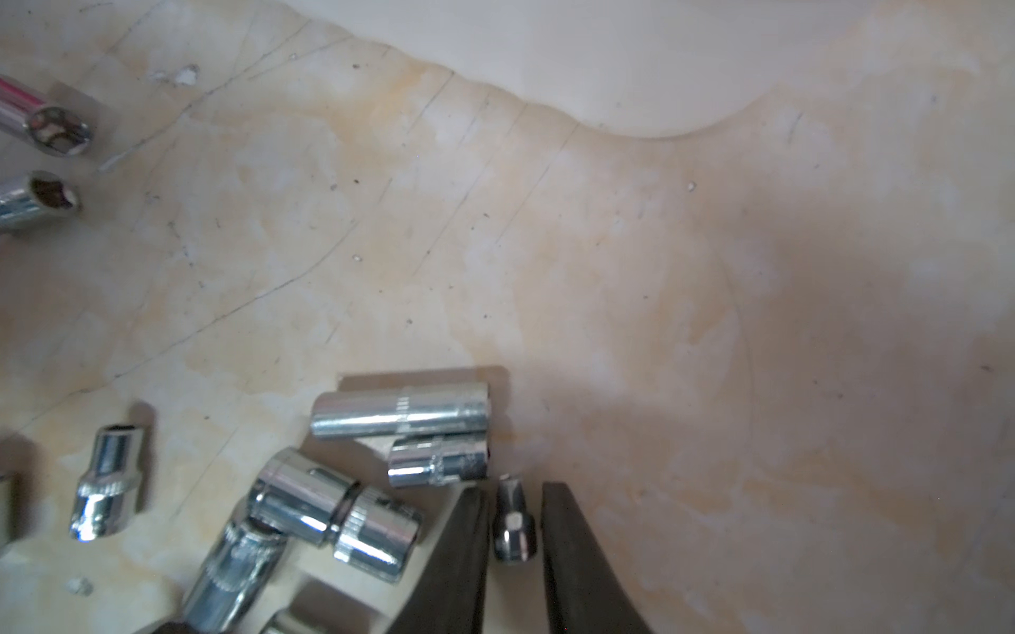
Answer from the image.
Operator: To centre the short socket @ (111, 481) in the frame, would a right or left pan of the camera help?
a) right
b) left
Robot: b) left
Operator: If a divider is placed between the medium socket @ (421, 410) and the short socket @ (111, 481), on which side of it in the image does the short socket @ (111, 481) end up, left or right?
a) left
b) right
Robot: a) left
